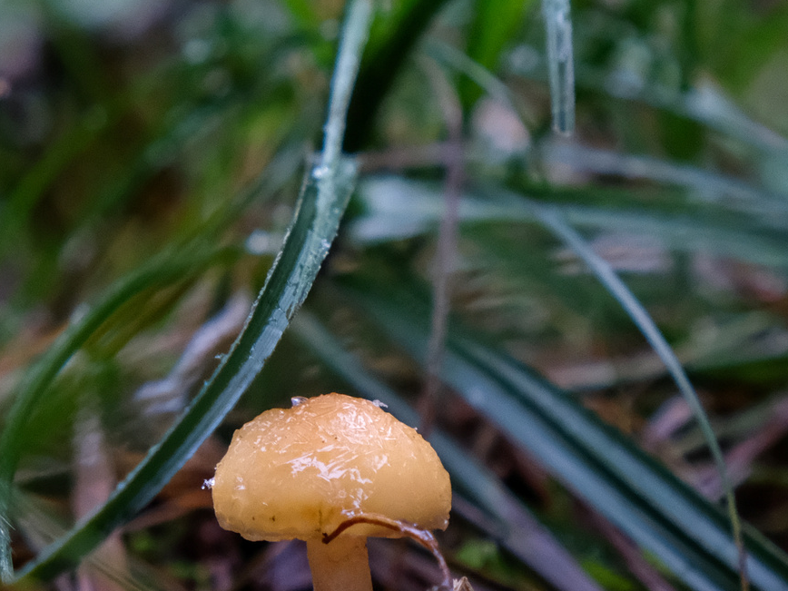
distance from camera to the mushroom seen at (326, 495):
0.11 meters
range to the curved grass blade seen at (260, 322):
0.13 meters
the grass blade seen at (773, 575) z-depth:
0.16 meters
